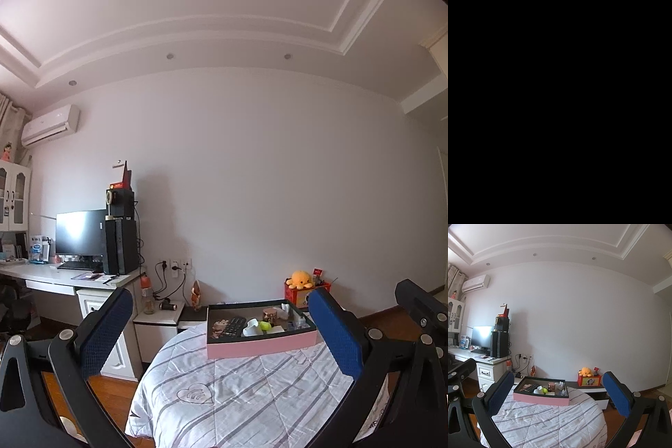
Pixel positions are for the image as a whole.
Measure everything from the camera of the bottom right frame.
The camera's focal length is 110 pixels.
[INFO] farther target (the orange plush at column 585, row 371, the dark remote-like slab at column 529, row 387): orange plush
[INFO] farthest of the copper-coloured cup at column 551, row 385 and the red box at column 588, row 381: red box
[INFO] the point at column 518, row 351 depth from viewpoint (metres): 1.6
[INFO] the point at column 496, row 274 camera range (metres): 1.7
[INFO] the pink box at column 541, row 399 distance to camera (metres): 0.4
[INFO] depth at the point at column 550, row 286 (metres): 1.7
